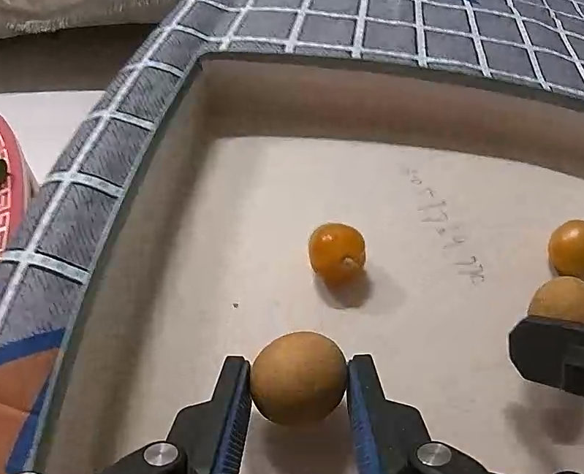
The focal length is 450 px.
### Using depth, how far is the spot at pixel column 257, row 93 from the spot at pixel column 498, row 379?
0.157 meters

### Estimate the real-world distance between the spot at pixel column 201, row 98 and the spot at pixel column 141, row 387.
0.127 meters

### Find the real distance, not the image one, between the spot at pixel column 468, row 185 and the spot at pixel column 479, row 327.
0.066 meters

